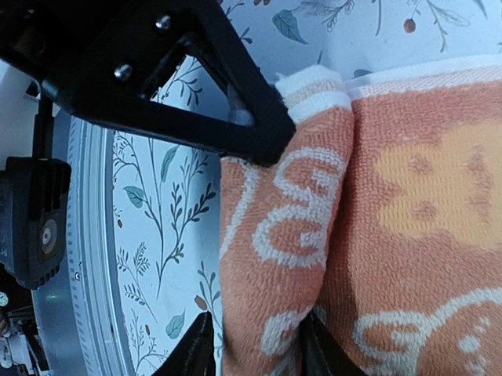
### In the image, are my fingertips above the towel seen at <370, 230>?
no

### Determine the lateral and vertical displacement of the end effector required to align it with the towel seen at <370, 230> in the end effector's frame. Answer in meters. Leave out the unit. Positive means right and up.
(0.042, 0.034)

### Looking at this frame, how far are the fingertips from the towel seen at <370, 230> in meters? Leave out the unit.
0.055

